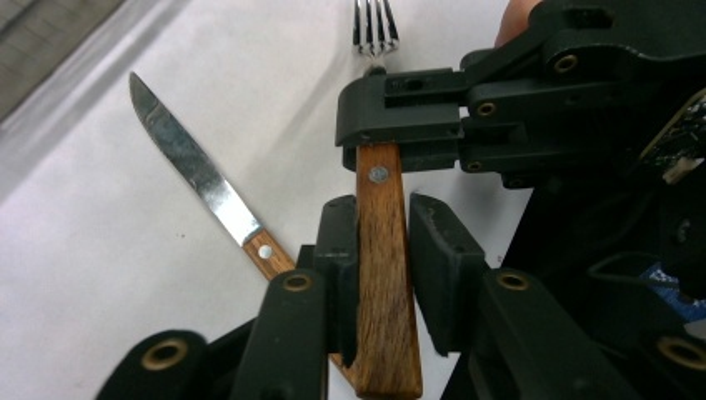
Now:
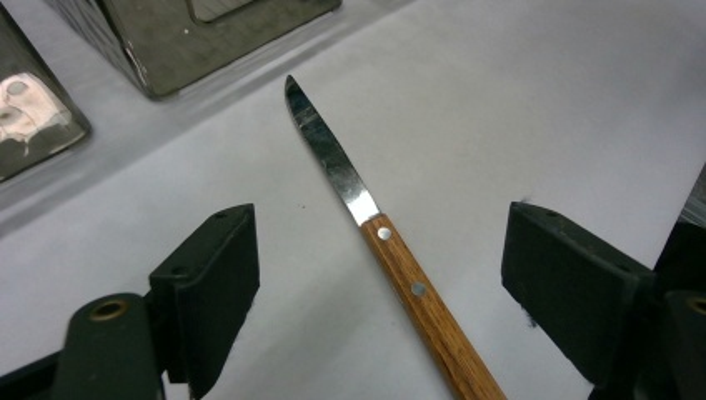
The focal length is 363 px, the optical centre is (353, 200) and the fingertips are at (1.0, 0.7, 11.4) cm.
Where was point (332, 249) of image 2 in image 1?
[220, 273]
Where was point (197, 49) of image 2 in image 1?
[4, 60]
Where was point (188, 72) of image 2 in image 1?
[4, 97]
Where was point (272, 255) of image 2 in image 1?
[163, 296]
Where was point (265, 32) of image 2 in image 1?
[84, 16]
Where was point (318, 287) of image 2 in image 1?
[214, 316]
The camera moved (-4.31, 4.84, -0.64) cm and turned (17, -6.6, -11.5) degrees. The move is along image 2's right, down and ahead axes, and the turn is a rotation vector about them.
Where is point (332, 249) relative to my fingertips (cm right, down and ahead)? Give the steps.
In image 1: (220, 273)
Lens distortion: small
With the camera's turn undone = (220, 273) rotated by (-17, 6.6, 11.5) degrees = (232, 363)
Parallax in y = 363 − 249 = 114 px
Pixels from centre = 363 − 200 = 163 px
Depth = (focal length × move down − pixels from centre × move ahead) ÷ parallax = (363 × 4.84 − 163 × (-0.64)) ÷ 114 = (1756.92 − (-104.32)) ÷ 114 = 1861.24 ÷ 114 = 16.3 cm
Right of the camera = (x − centre x) × depth ÷ focal length = (332 − 353) × 16.3 ÷ 363 = -0.9 cm
Down from the camera = (y − centre y) × depth ÷ focal length = (249 − 200) × 16.3 ÷ 363 = 2.2 cm
From the fingertips = (right, down, depth) − fingertips = (-0.9, 2.2, 16.3) − (1.0, 0.7, 11.4) = (-1.9, 1.5, 4.9) cm
Between the fingers? no
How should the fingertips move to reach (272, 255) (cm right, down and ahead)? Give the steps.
In image 1: (163, 296)
Lens distortion: small
With the camera's turn undone = (163, 296) rotated by (-17, 6.6, 11.5) degrees = (169, 374)
Parallax in y = 374 − 255 = 119 px
Pixels from centre = 374 − 200 = 174 px
Depth = (focal length × move down − pixels from centre × move ahead) ÷ parallax = (363 × 4.84 − 174 × (-0.64)) ÷ 119 = (1756.92 − (-111.36)) ÷ 119 = 1868.28 ÷ 119 = 15.7 cm
Right of the camera = (x − centre x) × depth ÷ focal length = (272 − 353) × 15.7 ÷ 363 = -3.5 cm
Down from the camera = (y − centre y) × depth ÷ focal length = (255 − 200) × 15.7 ÷ 363 = 2.4 cm
From the fingertips = (right, down, depth) − fingertips = (-3.5, 2.4, 15.7) − (1.0, 0.7, 11.4) = (-4.5, 1.7, 4.3) cm
Between the fingers? no
